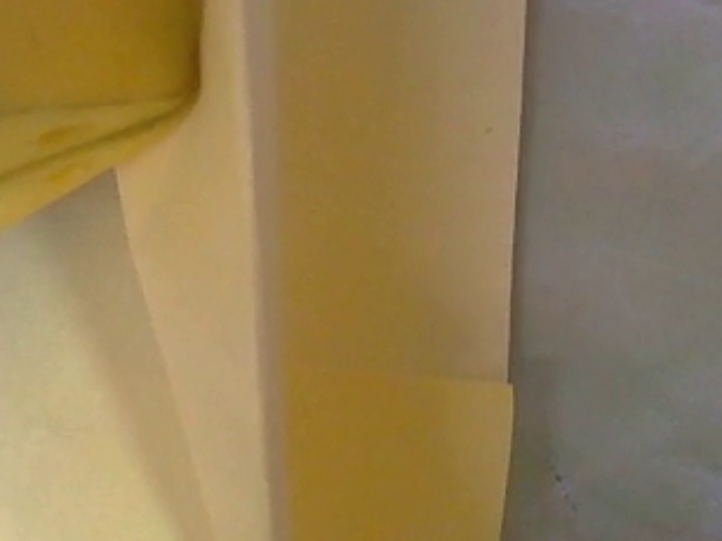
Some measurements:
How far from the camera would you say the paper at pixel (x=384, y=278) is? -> I'd say 98 mm.
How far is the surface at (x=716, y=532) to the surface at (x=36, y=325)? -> Best guess: 87 mm.
